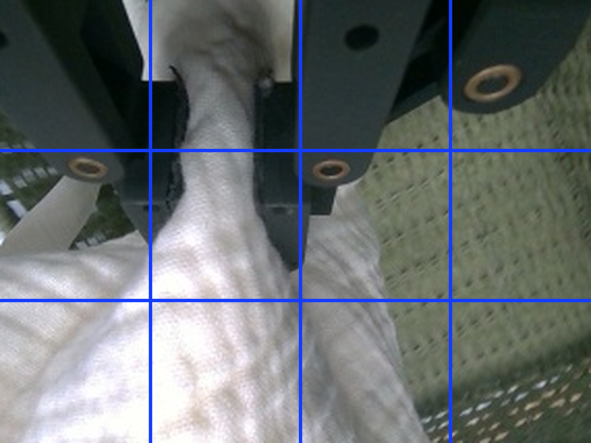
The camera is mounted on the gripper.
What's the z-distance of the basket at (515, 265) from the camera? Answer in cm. 30.3 cm
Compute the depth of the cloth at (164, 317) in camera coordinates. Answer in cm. 8.6 cm
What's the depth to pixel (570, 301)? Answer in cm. 31.1 cm
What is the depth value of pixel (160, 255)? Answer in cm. 8.8 cm
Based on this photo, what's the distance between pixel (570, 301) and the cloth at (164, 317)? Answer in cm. 30.9 cm
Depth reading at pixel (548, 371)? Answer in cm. 32.1 cm
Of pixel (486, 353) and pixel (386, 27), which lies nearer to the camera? Pixel (386, 27)
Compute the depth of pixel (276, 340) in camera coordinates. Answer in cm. 9.2 cm
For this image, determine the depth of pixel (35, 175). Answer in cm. 19.9 cm
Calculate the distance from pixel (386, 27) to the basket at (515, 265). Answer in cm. 28.8 cm
